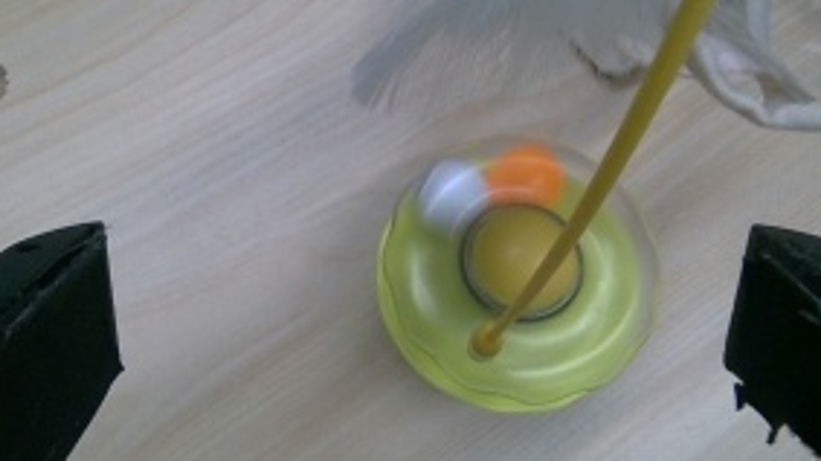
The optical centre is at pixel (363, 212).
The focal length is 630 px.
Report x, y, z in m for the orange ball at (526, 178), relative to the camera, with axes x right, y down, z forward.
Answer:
(0.053, -0.011, 0.204)
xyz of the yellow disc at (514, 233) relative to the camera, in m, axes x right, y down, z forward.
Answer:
(0.047, 0.007, 0.196)
